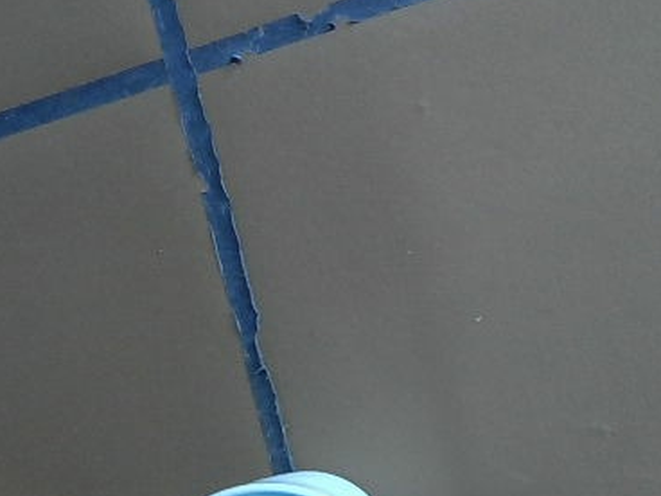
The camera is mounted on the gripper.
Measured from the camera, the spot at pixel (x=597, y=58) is 293 millimetres away.
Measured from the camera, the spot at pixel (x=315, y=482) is 278 millimetres away.
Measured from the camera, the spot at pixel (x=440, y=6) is 300 millimetres away.
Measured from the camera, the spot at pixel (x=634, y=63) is 291 millimetres away.
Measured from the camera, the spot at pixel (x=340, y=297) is 295 millimetres away.
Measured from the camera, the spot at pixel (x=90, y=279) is 305 millimetres away.
